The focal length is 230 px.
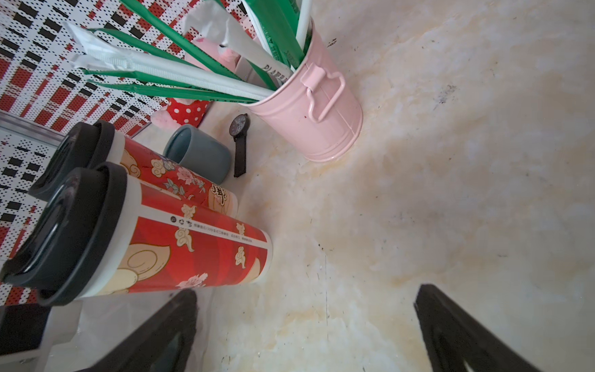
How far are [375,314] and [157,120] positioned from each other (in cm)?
45.9

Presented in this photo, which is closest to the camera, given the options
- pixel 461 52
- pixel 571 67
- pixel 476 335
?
pixel 476 335

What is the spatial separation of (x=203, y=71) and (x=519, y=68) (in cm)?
26.3

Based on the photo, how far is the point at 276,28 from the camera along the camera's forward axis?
0.422ft

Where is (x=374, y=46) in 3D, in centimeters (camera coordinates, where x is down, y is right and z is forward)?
(-17.0, 10.0, 28.8)

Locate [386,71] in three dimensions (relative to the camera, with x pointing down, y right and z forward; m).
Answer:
(-0.128, 0.107, 0.265)

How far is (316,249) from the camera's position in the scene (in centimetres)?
24.7

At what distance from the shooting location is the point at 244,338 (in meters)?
0.265

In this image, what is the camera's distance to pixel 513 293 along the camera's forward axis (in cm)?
15.3

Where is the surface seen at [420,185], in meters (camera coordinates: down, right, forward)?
(-0.001, 0.113, 0.207)

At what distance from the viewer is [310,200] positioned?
271mm

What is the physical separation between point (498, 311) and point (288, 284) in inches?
7.00

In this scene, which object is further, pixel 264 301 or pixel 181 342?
pixel 264 301

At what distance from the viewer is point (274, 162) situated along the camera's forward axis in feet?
1.068

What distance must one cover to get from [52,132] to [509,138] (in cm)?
105.9

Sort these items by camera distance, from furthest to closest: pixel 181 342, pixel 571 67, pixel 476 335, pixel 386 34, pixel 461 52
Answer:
pixel 386 34 → pixel 461 52 → pixel 571 67 → pixel 181 342 → pixel 476 335

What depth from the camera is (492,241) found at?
6.57 inches

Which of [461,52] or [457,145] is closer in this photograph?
[457,145]

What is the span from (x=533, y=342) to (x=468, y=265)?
5.0 cm

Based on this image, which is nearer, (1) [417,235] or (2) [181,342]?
(2) [181,342]

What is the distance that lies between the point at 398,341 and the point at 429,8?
0.330 m

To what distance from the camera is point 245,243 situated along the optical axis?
240 millimetres

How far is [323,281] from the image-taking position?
0.761 feet
